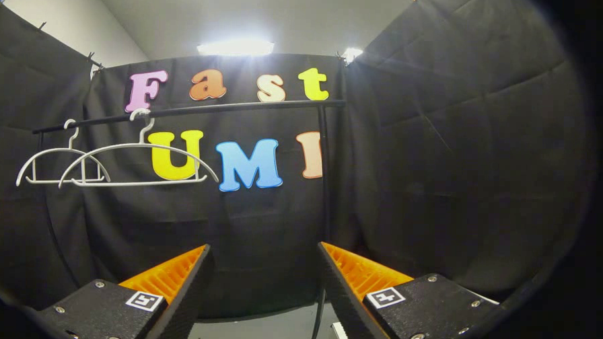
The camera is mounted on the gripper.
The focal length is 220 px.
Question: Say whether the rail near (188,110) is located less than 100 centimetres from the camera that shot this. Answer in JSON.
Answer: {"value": true}

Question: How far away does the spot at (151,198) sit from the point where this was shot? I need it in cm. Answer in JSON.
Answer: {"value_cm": 91.4}

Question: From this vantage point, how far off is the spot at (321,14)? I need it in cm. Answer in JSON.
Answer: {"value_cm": 193.2}

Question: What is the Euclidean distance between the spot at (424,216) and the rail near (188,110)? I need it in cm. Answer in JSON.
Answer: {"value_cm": 91.9}

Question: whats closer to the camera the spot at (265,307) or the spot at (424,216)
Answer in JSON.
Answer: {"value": "spot at (424,216)"}

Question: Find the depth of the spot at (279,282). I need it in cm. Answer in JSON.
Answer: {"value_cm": 115.2}

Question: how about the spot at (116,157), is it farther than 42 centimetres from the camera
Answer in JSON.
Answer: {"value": true}

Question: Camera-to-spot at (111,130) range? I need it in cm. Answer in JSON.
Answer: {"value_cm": 88.0}

